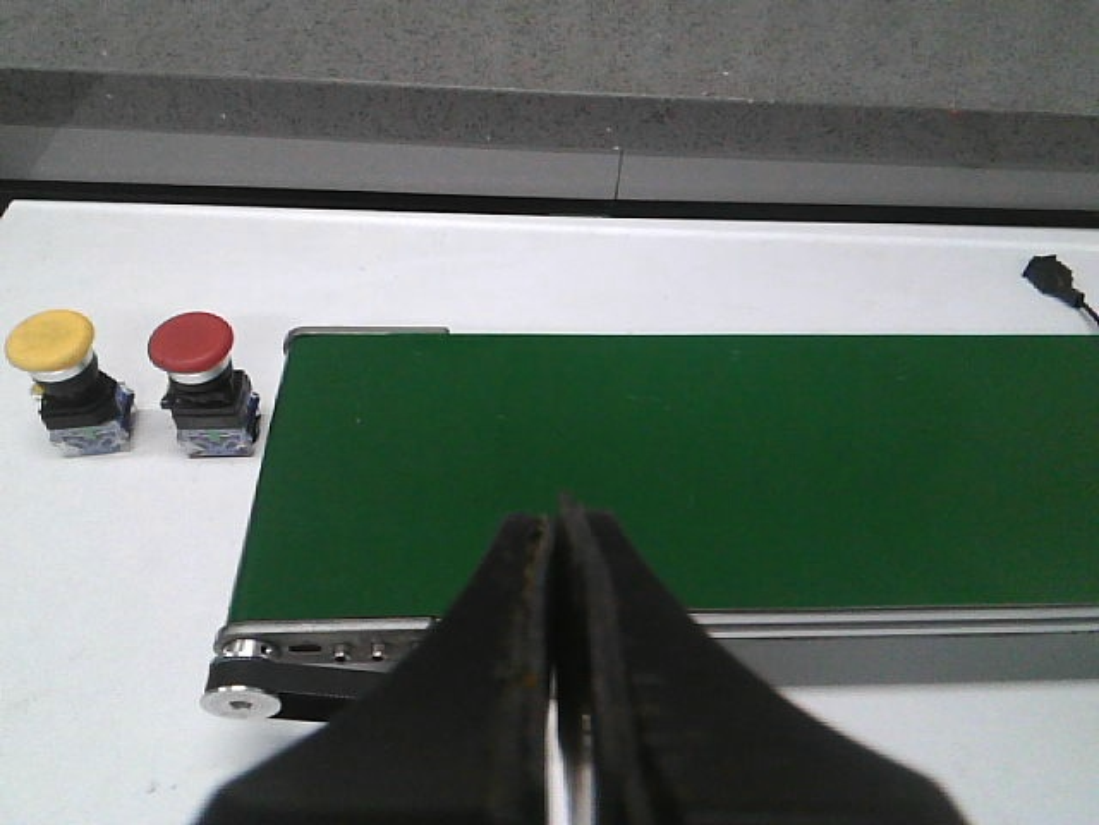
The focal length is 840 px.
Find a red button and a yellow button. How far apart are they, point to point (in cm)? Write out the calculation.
Red button: pixel (193, 342), depth ≈ 39.9 cm
Yellow button: pixel (52, 342), depth ≈ 39.3 cm
Difference across the image ≈ 6.2 cm
Depth difference = 39.9 - 39.3 = 0.6 cm
Total distance = √(difference across the image² + depth difference²) = √(6.2² + 0.6²) = 6.2 cm
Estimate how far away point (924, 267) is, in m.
0.58
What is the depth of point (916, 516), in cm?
36.0
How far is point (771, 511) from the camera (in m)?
0.36
